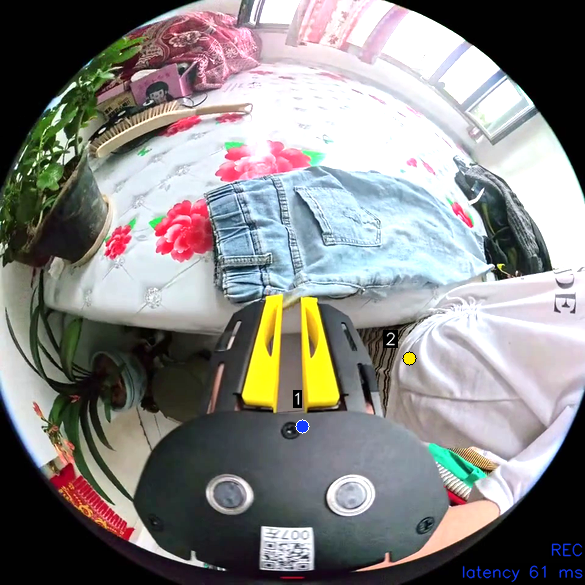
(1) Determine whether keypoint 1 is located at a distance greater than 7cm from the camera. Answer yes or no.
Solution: No
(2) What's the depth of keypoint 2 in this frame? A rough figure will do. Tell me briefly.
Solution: The camera sees keypoint 2 at a depth of 23cm.
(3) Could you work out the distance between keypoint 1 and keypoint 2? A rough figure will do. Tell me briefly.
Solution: The distance from keypoint 1 to keypoint 2 is 27cm.
